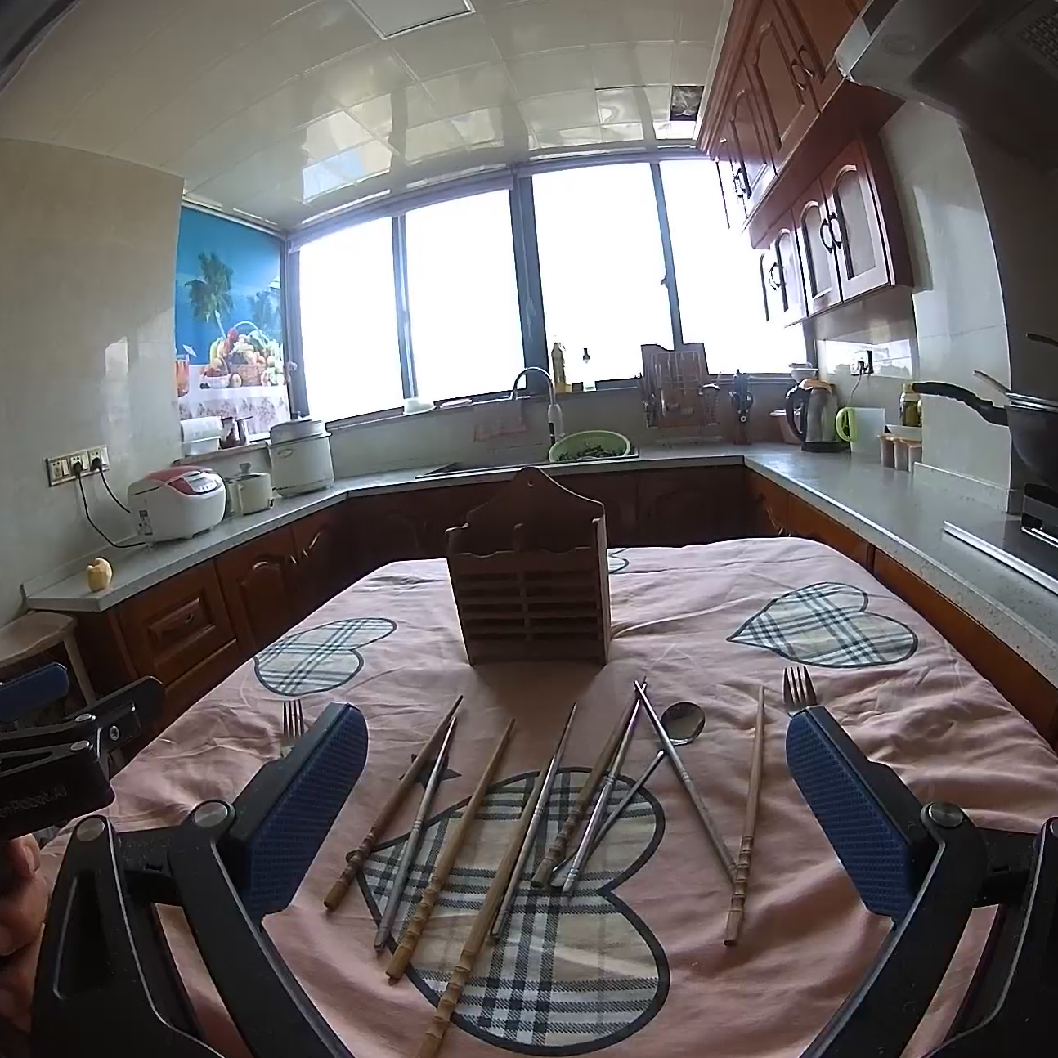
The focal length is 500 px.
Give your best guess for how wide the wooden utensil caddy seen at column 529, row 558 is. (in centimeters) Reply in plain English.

That'd be about 15.3cm.

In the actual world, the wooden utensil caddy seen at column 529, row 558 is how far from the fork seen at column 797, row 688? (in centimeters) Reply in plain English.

Close to 26.6cm.

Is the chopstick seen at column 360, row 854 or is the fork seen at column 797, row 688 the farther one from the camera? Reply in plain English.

The fork lies farther out.

